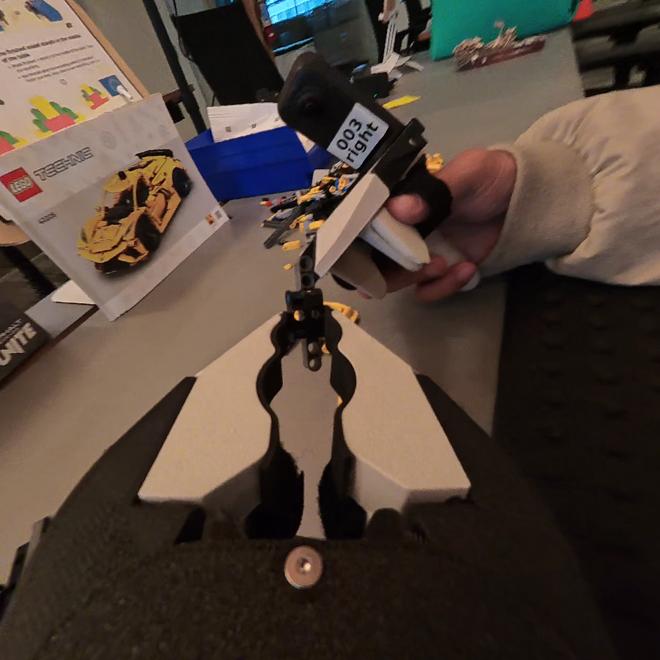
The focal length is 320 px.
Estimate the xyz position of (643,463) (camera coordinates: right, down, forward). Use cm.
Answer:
(14.0, 6.1, 15.2)

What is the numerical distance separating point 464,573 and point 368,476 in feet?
0.08

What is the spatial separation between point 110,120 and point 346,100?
1.129ft

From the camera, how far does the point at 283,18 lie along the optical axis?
16.743 ft

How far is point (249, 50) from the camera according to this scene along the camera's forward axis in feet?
4.54

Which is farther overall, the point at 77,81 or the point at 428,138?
the point at 428,138

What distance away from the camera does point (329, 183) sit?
0.46 m

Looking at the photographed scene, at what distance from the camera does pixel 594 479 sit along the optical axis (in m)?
0.15

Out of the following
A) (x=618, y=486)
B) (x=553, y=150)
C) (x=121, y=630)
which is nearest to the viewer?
(x=121, y=630)

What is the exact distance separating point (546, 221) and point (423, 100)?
0.77 metres

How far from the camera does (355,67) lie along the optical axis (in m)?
1.46

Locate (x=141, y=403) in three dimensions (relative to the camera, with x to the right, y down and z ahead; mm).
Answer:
(-176, 68, 282)

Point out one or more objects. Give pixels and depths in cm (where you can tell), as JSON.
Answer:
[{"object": "instruction booklet", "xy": [106, 206], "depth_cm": 38.8}, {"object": "grey table", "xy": [177, 375]}, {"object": "printed board", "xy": [11, 65], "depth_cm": 37.0}]

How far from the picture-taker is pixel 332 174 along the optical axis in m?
0.48

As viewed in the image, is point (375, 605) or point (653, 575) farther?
point (653, 575)

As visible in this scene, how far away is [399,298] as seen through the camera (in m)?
0.31

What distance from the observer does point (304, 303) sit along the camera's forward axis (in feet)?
0.47

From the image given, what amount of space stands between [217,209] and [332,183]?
0.710 feet
